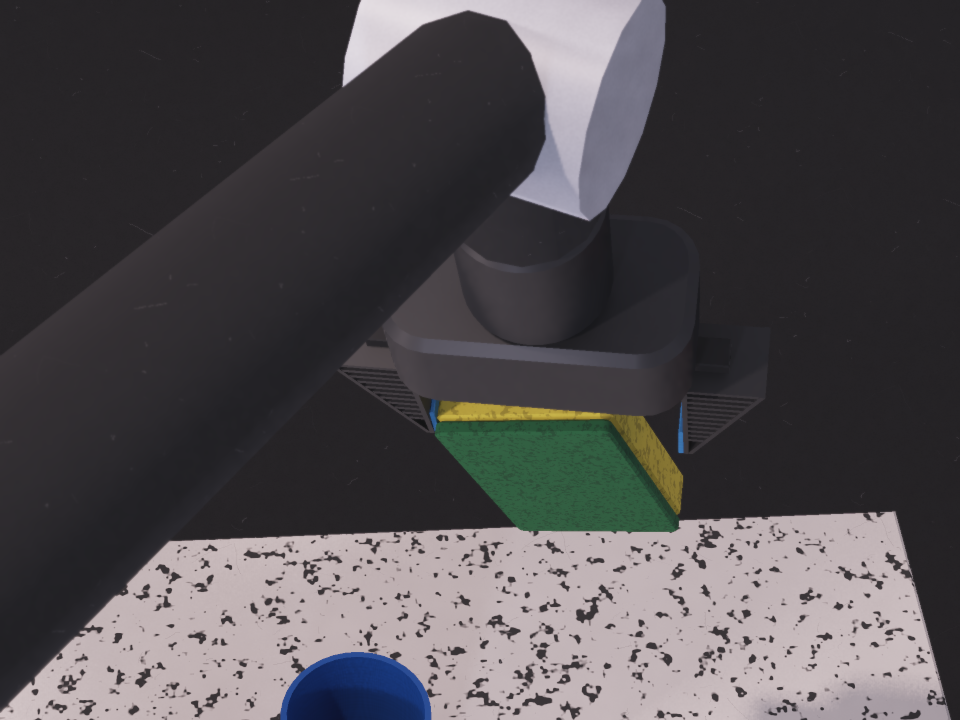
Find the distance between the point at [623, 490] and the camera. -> Judging by eye, the point at [623, 490] is 824 mm from the camera.
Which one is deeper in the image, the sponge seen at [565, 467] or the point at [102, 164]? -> Between the sponge seen at [565, 467] and the point at [102, 164], the one that lies farther from the camera is the point at [102, 164].
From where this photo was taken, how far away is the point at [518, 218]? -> From where the picture was taken, the point at [518, 218] is about 599 mm away.
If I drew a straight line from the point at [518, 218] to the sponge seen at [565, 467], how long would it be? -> Taking depth into account, the point at [518, 218] and the sponge seen at [565, 467] are 226 mm apart.
